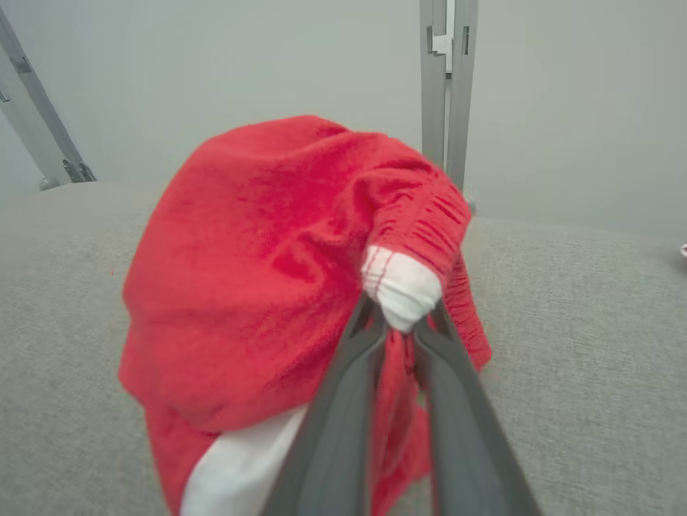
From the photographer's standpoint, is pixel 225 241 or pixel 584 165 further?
pixel 584 165

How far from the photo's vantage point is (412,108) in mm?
578

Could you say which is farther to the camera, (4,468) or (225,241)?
(4,468)

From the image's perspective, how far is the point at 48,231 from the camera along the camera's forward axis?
40.9cm

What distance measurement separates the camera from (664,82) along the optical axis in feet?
1.35

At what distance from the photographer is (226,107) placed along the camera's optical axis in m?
0.73

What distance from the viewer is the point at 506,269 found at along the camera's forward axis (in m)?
0.26

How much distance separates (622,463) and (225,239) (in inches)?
7.50

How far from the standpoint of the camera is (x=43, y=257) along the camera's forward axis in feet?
1.18

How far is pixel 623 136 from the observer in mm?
465

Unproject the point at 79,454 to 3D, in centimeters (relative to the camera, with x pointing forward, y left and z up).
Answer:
(19.0, 13.4, -9.9)

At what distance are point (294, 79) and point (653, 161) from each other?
1.952 ft

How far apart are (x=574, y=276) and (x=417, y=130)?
1.385ft

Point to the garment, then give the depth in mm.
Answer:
[266, 272], 114 mm

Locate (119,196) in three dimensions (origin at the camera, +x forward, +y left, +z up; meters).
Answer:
(0.471, 0.278, 0.076)

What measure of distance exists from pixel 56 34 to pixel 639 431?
1.15m

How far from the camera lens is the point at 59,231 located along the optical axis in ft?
1.33

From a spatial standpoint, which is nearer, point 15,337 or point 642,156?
point 15,337
